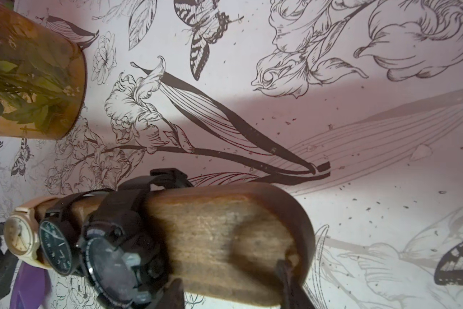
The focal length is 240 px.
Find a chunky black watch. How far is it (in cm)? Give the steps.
Position in the image: (122, 255)
Edges: (83, 226), (161, 246)
Apparent size = √((161 - 83)² + (246 - 226)²) = 81 px
True size ≈ 4.3 cm
Depth = focal length · true size / apparent size = 240 · 4.3 / 81 = 12.7 cm
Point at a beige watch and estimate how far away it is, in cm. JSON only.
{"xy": [22, 242], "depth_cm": 18.8}
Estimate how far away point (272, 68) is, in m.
0.20
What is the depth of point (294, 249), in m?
0.09
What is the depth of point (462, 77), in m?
0.14
